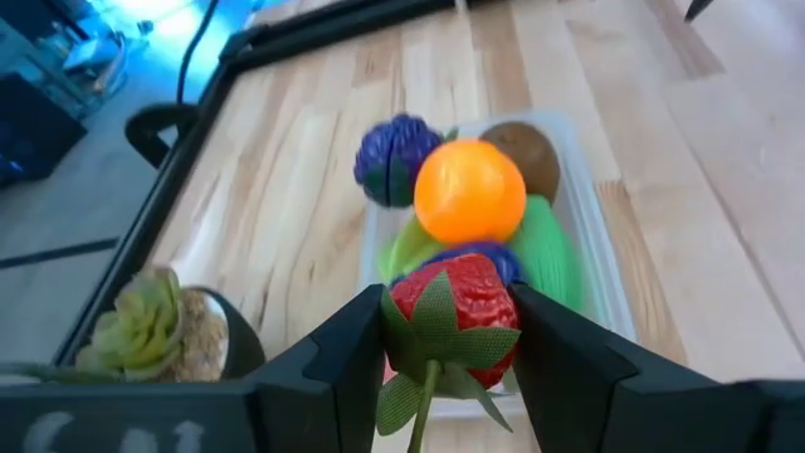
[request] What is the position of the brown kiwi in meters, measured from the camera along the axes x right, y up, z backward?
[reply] [0.060, 0.051, -0.221]
